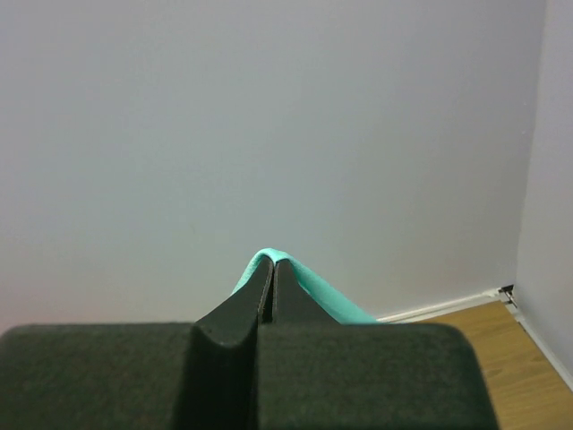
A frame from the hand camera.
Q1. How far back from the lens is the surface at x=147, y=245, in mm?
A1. I'd say 576mm.

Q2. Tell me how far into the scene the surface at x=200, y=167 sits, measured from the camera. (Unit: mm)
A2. Depth: 505mm.

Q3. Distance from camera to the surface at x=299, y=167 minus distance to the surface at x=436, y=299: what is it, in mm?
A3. Looks like -190mm.

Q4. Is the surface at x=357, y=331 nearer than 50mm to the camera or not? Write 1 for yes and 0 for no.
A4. 1

